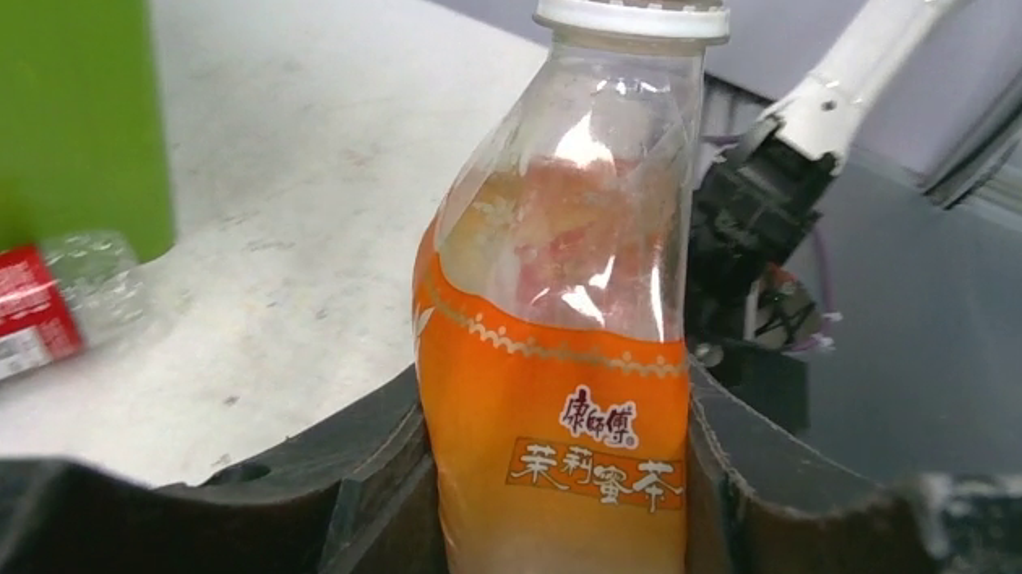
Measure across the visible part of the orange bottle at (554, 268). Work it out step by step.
True span ≈ 4.0 cm
Edge pixels: (419, 258), (683, 279)
Span in the image = √((683 - 419)² + (279 - 258)²) = 265 px
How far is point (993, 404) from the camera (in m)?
0.606
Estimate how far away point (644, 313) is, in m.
0.097
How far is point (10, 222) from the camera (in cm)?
36.4
